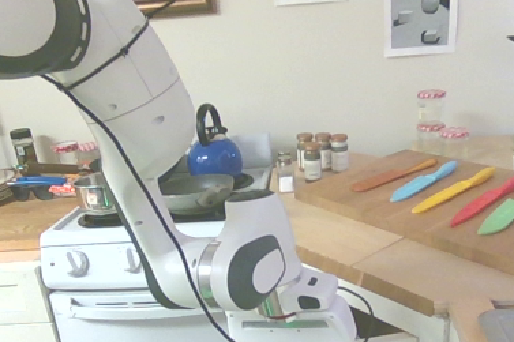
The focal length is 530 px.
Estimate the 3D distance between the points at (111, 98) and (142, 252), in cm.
24.9
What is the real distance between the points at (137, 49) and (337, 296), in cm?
44.2
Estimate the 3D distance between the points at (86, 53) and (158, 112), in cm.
8.5
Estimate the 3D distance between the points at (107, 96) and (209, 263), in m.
0.243
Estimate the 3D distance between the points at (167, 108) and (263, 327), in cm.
40.3
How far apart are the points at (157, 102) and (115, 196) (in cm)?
16.7
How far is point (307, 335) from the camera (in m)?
0.797
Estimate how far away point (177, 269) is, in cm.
69.2
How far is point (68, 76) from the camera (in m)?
0.502
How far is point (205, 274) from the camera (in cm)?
66.5
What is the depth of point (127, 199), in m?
0.640
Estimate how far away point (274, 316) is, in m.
0.785
